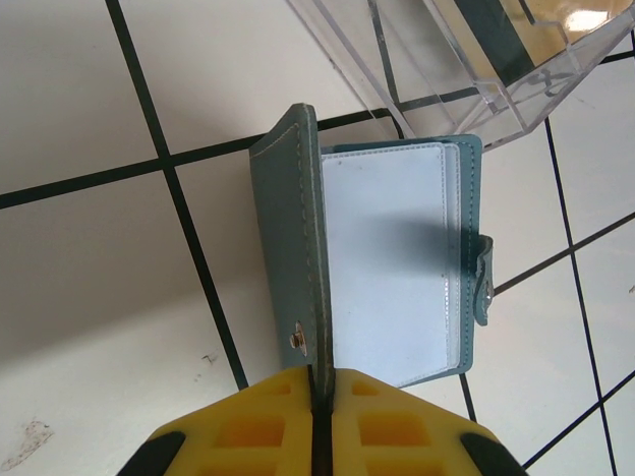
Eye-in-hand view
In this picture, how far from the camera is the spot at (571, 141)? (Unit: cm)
23.1 centimeters
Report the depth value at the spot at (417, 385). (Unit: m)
0.182 meters
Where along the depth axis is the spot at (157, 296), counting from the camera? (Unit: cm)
13.5 centimeters
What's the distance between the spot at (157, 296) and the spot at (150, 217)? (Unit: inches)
1.1 inches
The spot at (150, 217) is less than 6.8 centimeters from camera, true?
nope
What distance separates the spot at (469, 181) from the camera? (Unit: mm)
145 millimeters
